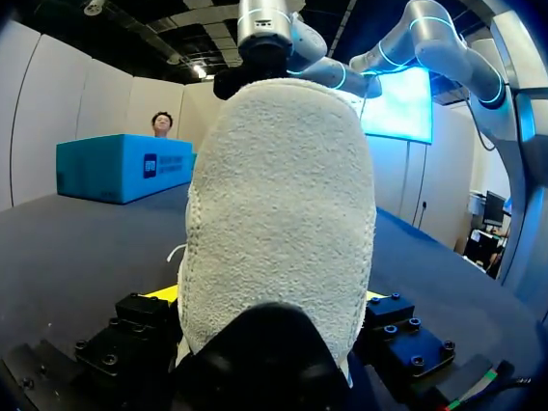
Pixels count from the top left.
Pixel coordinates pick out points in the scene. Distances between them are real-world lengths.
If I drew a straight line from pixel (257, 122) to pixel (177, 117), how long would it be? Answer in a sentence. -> distance from pixel (257, 122) to pixel (177, 117) is roughly 297.8cm
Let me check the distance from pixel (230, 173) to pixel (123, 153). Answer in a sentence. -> Pixel (230, 173) and pixel (123, 153) sit about 38.5cm from each other.
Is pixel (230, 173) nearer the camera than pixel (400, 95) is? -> Yes.
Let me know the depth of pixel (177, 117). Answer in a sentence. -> Pixel (177, 117) has a depth from the camera of 242.4cm.
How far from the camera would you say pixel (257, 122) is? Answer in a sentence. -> Pixel (257, 122) sits 5.5cm from the camera.
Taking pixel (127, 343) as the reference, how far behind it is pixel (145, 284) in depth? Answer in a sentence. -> The offset in depth of pixel (145, 284) relative to pixel (127, 343) is 9.4cm.
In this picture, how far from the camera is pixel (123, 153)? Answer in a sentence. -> The estimated depth of pixel (123, 153) from the camera is 30.5cm.
